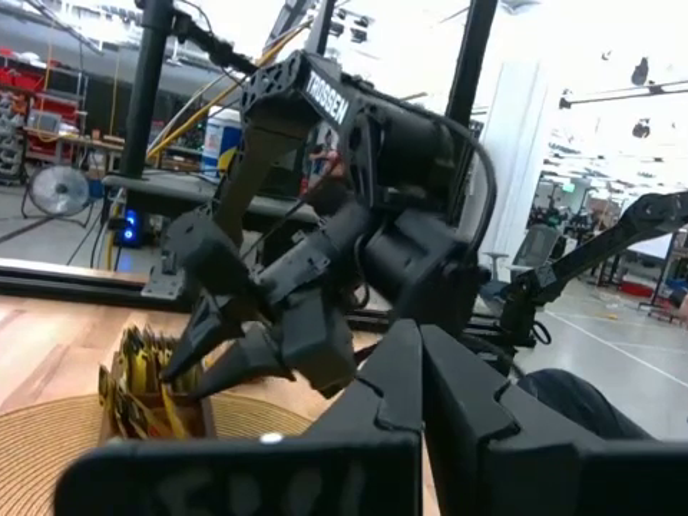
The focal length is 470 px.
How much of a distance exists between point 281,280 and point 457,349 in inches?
10.43

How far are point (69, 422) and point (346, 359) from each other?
0.740 ft

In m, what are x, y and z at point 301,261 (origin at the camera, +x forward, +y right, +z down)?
(0.339, -0.030, 0.003)

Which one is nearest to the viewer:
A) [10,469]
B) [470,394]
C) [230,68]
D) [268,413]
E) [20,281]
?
[470,394]

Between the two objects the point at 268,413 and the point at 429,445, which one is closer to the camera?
the point at 429,445

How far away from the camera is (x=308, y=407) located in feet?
1.619

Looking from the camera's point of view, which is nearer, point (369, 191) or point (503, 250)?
point (369, 191)

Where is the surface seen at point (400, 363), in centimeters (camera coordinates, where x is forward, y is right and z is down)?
(8.1, 1.0, 1.9)

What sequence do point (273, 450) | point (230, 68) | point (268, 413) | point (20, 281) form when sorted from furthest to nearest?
point (230, 68) → point (20, 281) → point (268, 413) → point (273, 450)

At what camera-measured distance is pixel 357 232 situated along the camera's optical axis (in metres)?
0.322

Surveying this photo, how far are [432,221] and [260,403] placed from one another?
272 mm

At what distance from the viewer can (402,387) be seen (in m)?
0.072

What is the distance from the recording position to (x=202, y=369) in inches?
16.43

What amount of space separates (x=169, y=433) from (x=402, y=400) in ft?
1.129

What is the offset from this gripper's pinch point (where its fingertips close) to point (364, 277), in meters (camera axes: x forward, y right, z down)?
(0.208, -0.004, -0.007)

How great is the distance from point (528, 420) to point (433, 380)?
0.078 feet

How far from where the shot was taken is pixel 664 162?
4.464m

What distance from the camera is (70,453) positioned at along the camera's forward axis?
344 mm

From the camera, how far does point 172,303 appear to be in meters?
0.696

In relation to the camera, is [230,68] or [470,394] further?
[230,68]

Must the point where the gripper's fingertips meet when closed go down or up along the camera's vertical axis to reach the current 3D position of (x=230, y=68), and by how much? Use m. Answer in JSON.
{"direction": "up", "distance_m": 0.457}

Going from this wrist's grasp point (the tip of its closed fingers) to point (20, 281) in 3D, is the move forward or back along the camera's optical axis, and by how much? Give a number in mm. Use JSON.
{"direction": "forward", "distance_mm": 522}

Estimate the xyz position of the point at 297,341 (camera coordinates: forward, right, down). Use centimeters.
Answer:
(31.3, -3.0, 5.6)

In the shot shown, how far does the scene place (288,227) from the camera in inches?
38.95

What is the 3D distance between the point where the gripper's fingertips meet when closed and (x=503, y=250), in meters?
3.585

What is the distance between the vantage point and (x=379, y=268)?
30.7 centimetres

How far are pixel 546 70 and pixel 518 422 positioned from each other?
13.214ft
